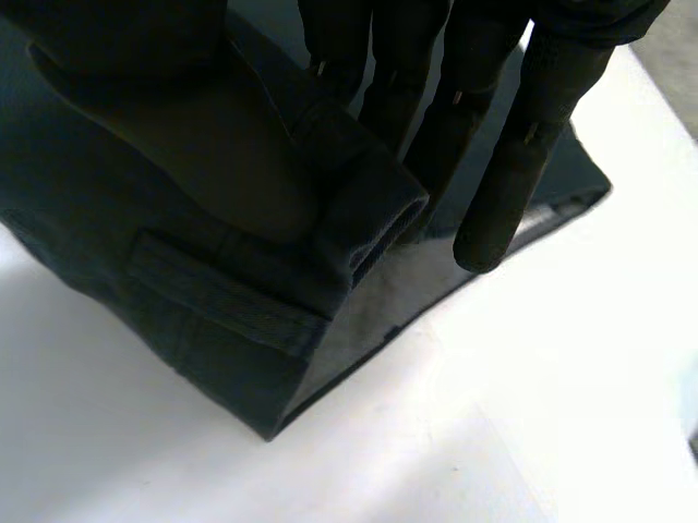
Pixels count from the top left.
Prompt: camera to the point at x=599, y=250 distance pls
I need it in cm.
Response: 32.5 centimetres

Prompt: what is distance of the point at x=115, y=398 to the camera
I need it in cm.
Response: 14.6 centimetres

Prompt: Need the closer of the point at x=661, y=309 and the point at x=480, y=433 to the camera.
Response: The point at x=480, y=433

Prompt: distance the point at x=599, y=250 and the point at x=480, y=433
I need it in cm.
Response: 19.5 centimetres

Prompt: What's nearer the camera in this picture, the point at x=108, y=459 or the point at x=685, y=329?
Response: The point at x=108, y=459

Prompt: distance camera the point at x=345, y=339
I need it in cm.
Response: 19.1 centimetres

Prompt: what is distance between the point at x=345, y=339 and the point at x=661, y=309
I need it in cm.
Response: 29.3 centimetres

